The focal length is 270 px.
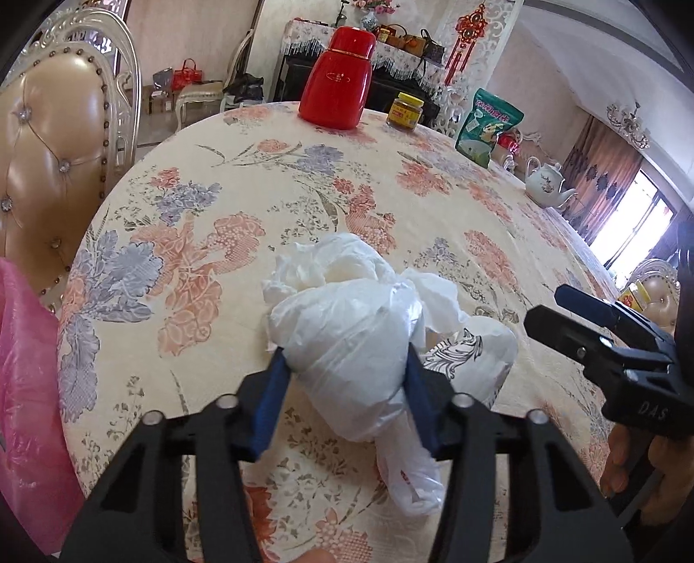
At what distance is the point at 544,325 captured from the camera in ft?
0.357

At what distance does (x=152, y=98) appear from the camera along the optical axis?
2.045 meters

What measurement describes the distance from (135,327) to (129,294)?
1.16 inches

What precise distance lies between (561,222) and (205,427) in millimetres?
1073

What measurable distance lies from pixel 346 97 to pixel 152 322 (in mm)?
516

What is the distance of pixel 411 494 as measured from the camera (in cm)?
10.0

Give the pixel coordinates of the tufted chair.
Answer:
(52, 143)

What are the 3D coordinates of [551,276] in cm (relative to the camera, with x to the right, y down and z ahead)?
(36.1, -1.4, 36.6)

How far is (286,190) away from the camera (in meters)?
0.277

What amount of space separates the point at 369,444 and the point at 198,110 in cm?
313.7

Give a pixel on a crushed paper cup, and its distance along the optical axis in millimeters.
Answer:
(482, 351), 133 millimeters

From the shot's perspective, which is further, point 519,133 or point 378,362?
point 519,133

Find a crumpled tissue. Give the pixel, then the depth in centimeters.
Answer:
(321, 264), 14.7 centimeters

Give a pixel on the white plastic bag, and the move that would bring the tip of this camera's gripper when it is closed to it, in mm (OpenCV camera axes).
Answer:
[347,342], offset (1, -14, -34)

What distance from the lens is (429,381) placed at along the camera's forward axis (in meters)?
0.087

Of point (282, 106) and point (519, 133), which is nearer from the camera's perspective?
point (282, 106)

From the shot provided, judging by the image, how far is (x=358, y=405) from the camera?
9.4cm

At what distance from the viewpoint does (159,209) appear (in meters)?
0.204

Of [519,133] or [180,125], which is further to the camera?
[519,133]

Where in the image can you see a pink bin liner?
[31, 390]

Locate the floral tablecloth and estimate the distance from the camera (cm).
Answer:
(226, 204), 23.5 cm

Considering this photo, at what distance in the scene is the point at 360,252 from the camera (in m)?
0.152

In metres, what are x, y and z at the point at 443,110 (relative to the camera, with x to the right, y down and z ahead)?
(0.975, -1.752, 2.130)
